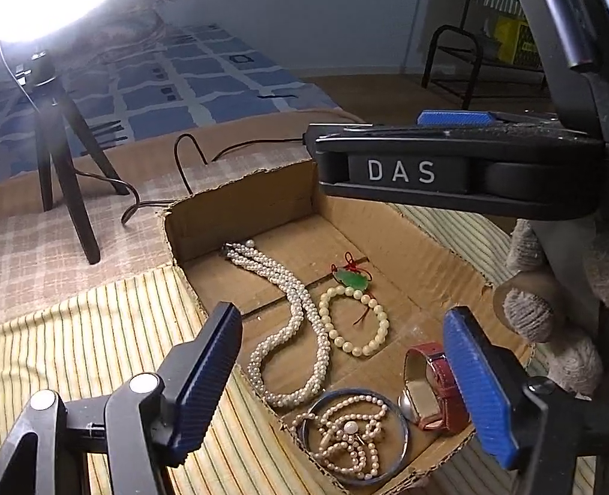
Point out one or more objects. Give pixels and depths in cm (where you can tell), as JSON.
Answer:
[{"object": "red-strap watch", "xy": [437, 392]}, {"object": "cream bead bracelet", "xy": [356, 320]}, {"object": "green pendant", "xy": [353, 279], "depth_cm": 31.6}, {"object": "shallow cardboard box", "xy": [242, 209], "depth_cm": 33.2}, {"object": "blue bangle", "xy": [356, 437]}, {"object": "long pearl necklace", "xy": [302, 317]}]

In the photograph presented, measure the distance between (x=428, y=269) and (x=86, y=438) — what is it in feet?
0.893

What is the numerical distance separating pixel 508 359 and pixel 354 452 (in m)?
0.163

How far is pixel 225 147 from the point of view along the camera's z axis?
49.1 centimetres

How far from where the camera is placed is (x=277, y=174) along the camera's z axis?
337 millimetres

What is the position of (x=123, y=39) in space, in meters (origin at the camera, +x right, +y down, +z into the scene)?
(-0.531, -0.571, 0.838)

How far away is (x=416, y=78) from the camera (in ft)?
6.249

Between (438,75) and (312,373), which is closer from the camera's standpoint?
(312,373)

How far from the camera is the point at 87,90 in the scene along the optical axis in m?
0.697

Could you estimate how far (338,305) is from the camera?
0.304 meters

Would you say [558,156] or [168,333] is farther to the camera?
[168,333]

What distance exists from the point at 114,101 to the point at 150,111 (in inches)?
4.91

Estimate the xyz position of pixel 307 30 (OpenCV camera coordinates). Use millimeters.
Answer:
(-4, -1048, 1575)

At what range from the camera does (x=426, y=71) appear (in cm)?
174.6

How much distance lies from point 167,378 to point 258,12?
5.646ft

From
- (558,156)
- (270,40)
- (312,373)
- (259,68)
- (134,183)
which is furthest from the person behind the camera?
(270,40)

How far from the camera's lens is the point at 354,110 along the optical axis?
147.2cm

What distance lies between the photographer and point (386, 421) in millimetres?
228
